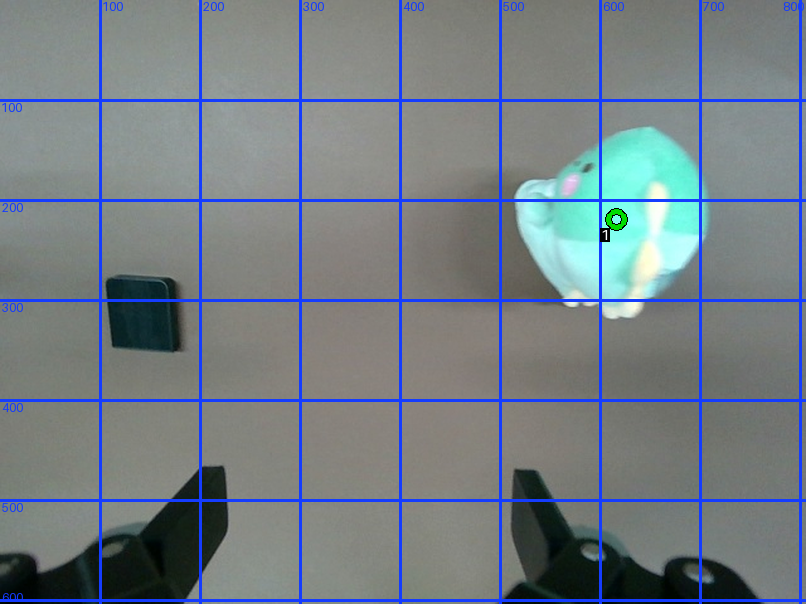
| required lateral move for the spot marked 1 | Right. |
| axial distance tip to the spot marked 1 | 6.8 inches. |
